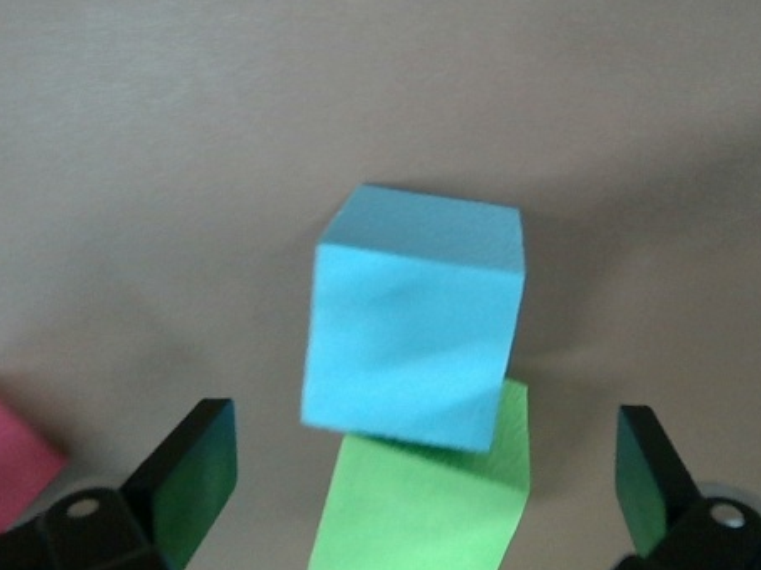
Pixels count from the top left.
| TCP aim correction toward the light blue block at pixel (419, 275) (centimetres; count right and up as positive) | -0.3, +3.7 |
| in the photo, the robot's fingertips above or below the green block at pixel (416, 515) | above |
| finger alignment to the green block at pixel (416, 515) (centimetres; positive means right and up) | -0.6, -4.2 |
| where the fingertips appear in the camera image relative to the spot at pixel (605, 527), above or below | above |
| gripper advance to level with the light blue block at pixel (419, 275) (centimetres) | 2.1 |
